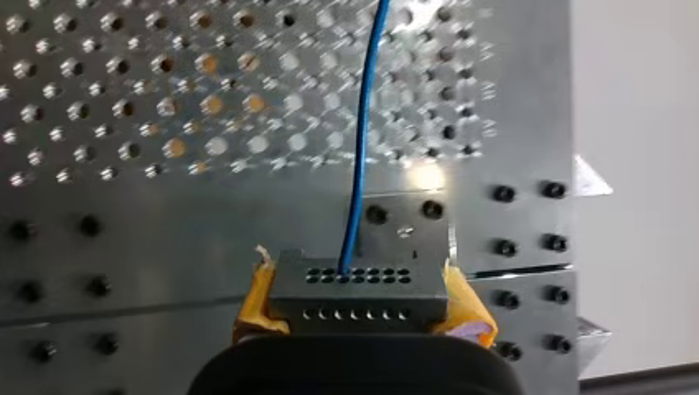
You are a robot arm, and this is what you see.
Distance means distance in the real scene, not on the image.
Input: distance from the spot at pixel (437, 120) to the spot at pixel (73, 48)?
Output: 7.0 inches
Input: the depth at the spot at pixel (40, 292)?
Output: 9.4 inches
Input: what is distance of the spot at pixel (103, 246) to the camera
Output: 9.5 inches
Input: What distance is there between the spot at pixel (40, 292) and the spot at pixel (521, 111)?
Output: 10.3 inches
